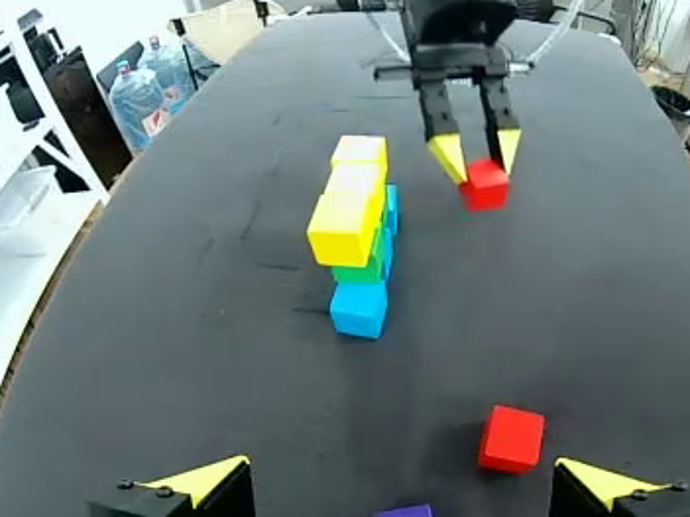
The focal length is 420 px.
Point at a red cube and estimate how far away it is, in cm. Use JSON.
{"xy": [514, 431], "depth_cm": 21.8}
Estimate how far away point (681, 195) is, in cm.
36.0
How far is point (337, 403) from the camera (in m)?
0.26
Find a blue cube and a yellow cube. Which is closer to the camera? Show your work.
Blue cube: at (356, 309), depth ~ 26.3 cm
Yellow cube: at (339, 230), depth ~ 21.9 cm
Compare the depths: 21.9 < 26.3
Closer to the camera: yellow cube
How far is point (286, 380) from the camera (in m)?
0.27
